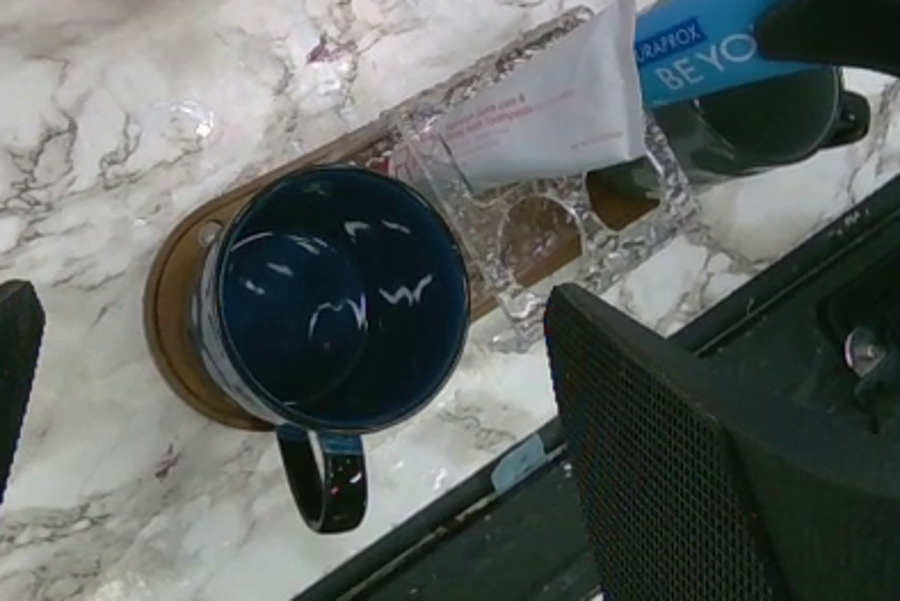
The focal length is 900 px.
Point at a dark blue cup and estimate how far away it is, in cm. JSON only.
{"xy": [332, 302], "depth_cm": 36.9}
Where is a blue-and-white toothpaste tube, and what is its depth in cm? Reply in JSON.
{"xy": [697, 51], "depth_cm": 26.3}
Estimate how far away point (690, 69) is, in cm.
26.9
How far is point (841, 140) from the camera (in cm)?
41.2
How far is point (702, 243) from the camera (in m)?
0.487
